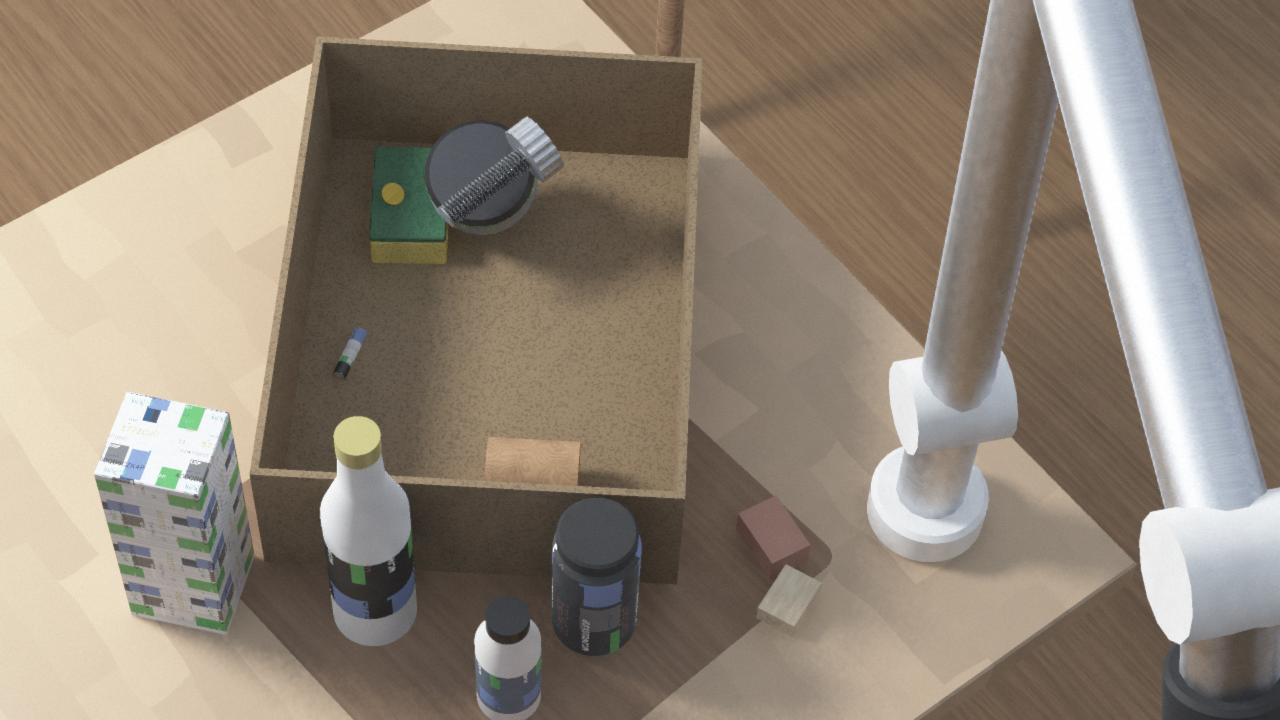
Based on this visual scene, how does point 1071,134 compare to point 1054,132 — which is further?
point 1054,132

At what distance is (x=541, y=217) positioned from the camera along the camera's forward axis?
6.690 feet

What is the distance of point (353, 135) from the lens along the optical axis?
207.3 centimetres

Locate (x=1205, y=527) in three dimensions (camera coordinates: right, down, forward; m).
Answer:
(0.274, 0.081, 1.237)

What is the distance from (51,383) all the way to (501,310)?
13.64 inches

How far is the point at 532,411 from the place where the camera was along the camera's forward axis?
193.5 cm

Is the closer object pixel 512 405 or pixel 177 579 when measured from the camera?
pixel 177 579

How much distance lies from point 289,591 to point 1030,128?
66.0 cm

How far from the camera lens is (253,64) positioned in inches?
116.09

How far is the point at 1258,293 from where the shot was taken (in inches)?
110.77

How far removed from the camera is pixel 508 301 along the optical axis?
1.99m

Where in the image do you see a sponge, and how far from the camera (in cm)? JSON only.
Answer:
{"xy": [408, 219], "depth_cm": 199.0}

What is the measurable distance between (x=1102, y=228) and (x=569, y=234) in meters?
0.77

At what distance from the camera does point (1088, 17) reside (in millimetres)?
1348

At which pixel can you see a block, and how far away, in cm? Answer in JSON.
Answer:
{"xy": [772, 536], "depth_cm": 185.7}

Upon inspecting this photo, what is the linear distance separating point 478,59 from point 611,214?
0.17 metres

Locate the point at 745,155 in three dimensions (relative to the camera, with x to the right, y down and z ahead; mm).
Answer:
(120, -232, 2898)

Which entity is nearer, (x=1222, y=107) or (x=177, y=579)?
(x=177, y=579)

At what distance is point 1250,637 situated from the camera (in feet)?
4.13
